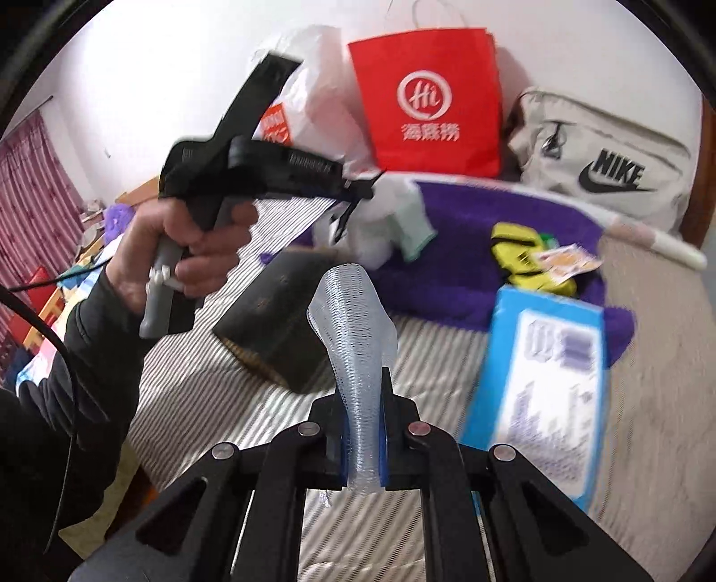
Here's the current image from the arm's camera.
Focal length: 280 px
**Depth to the spot at pixel x=150, y=343, please. Reply in plain English.**
About 17.6 centimeters from the camera.

**Depth to the spot at pixel x=245, y=178, please. Reply in plain English.**
Estimated at 14.9 centimeters.

**distance from camera to the spot at pixel x=568, y=412? Reply in plain English.**
About 11.6 centimeters from the camera.

**What is the distance between the camera and the spot at pixel x=402, y=187? Reply in plain English.**
30.0 centimeters.

